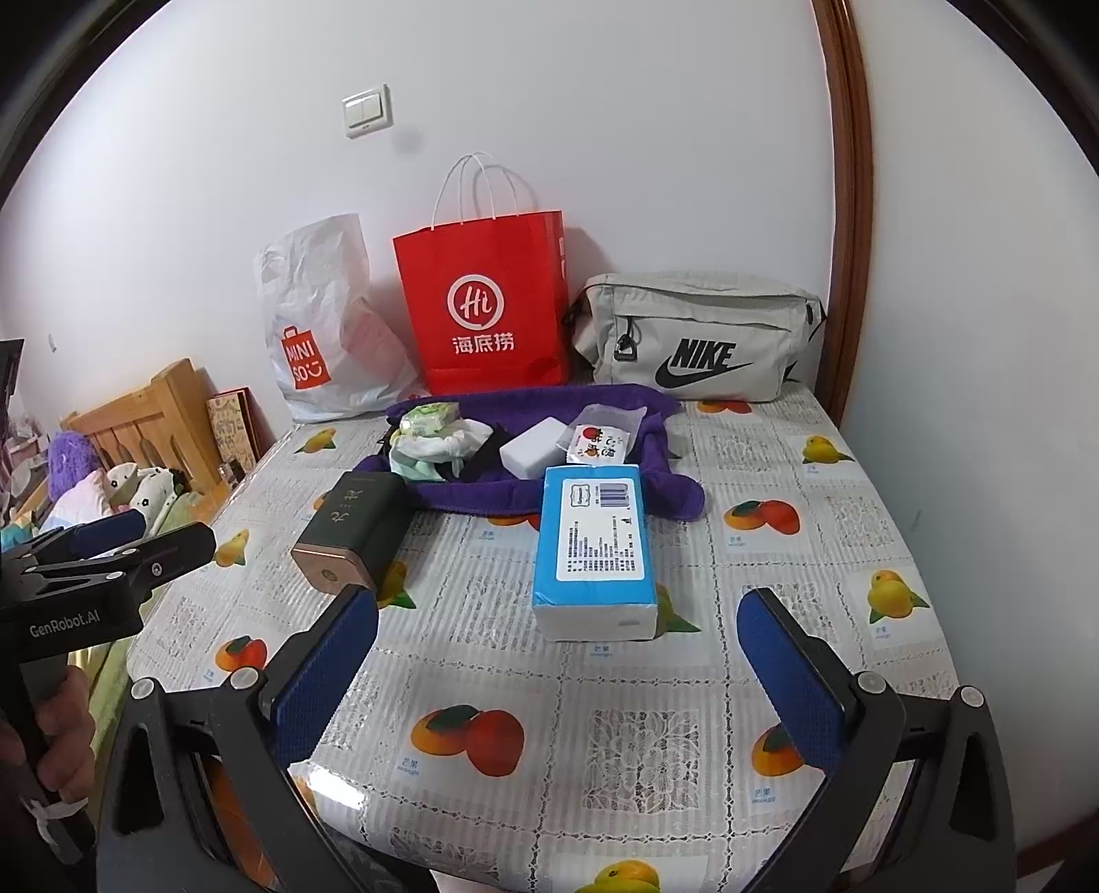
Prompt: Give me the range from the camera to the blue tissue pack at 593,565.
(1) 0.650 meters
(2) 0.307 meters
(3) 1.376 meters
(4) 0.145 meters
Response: 2

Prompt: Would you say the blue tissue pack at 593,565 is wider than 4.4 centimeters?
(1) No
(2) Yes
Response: 2

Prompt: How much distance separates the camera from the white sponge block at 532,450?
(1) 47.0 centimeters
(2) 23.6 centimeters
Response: 1

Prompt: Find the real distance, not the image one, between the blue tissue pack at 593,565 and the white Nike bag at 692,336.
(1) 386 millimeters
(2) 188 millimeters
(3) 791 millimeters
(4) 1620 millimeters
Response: 1

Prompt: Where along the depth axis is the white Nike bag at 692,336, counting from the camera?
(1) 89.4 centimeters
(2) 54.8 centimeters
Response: 2

